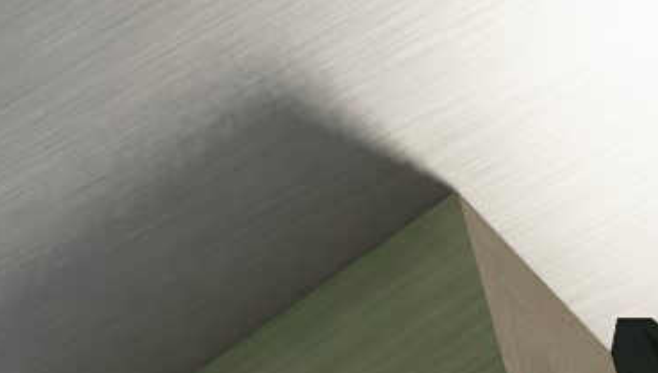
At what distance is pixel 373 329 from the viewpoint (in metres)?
0.251

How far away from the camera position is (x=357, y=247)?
270 mm

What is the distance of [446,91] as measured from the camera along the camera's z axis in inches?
9.91

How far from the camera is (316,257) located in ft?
0.890

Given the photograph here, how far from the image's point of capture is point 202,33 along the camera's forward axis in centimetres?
24.1

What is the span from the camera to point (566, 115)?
25.6 centimetres

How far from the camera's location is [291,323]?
272 millimetres

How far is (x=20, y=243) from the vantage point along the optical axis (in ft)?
0.868
